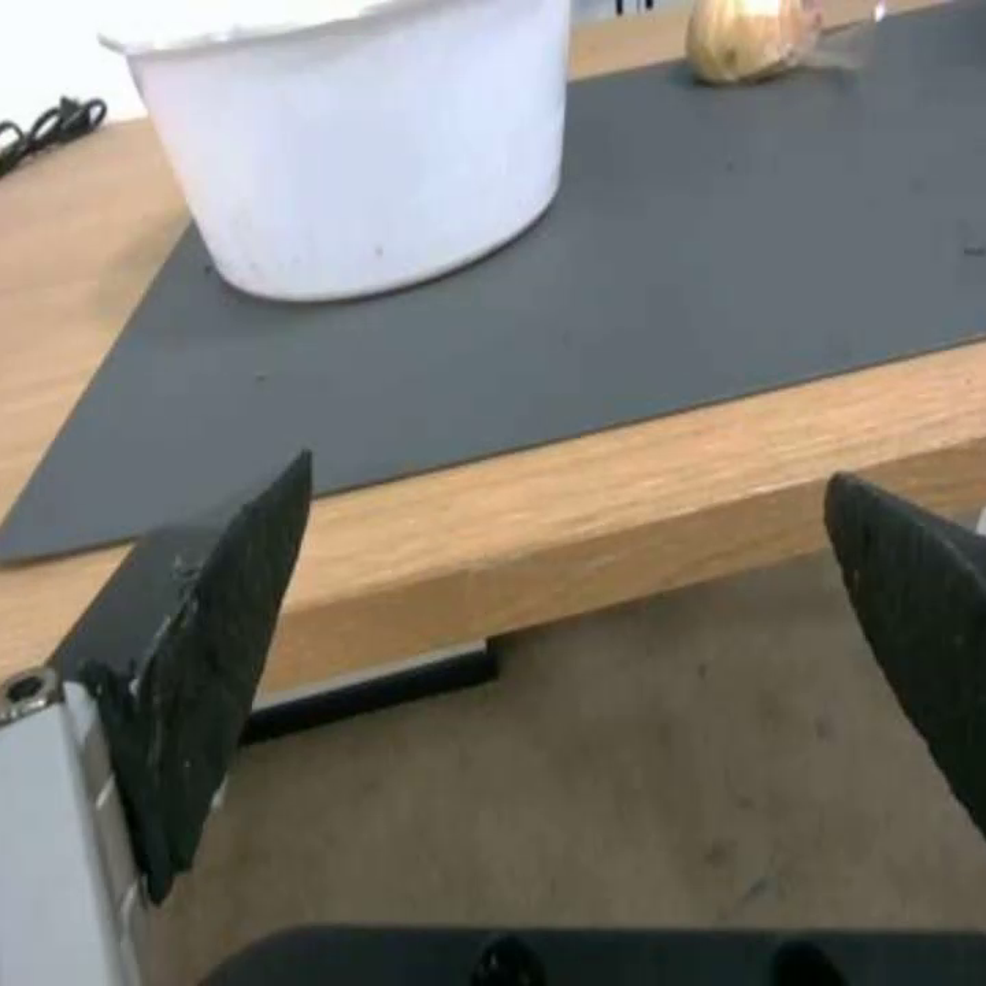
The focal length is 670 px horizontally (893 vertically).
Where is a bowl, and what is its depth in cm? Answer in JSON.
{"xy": [358, 151], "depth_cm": 25.7}
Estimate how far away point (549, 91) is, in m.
0.302
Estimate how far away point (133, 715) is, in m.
0.075
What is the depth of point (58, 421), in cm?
26.6
